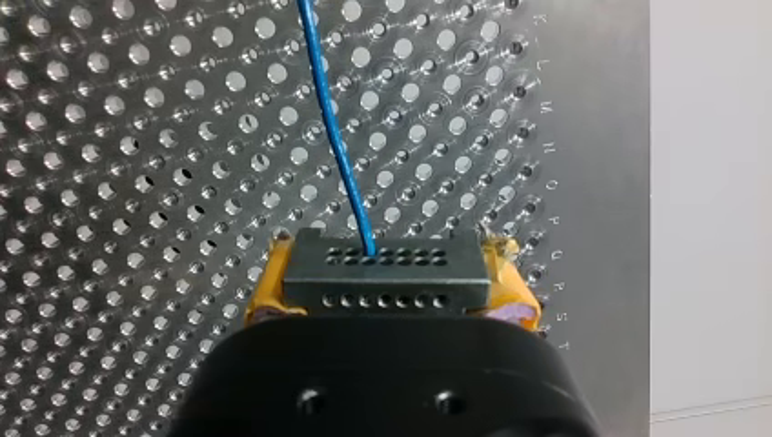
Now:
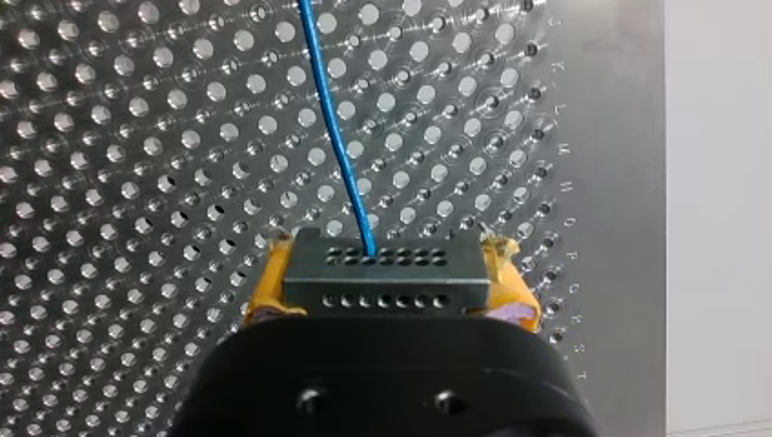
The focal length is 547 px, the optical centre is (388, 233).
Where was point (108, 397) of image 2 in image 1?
[88, 401]
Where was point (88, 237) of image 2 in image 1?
[64, 239]
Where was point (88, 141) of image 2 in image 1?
[62, 140]
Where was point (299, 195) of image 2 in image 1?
[281, 195]
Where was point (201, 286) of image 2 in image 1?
[181, 288]
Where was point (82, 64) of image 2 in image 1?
[54, 61]
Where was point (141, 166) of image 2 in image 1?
[117, 166]
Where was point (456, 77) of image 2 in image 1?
[440, 75]
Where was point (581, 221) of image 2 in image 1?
[567, 219]
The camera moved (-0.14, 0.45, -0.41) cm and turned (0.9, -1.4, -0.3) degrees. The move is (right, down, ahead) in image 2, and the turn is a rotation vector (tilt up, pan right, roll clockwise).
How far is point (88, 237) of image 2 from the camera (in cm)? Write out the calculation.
In image 1: (64, 239)
Lens distortion: small
Corrected for the turn = (64, 239) rotated by (-0.9, 1.4, 0.3) degrees = (82, 246)
Disparity in y = 246 - 237 = 9 px, too small to triangulate
Depth ≈ 30.3 cm
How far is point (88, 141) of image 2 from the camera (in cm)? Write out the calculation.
In image 1: (62, 140)
Lens distortion: small
Corrected for the turn = (62, 140) rotated by (-0.9, 1.4, 0.3) degrees = (81, 148)
Disparity in x = 81 - 88 = -7 px, too small to triangulate
Depth ≈ 28.2 cm
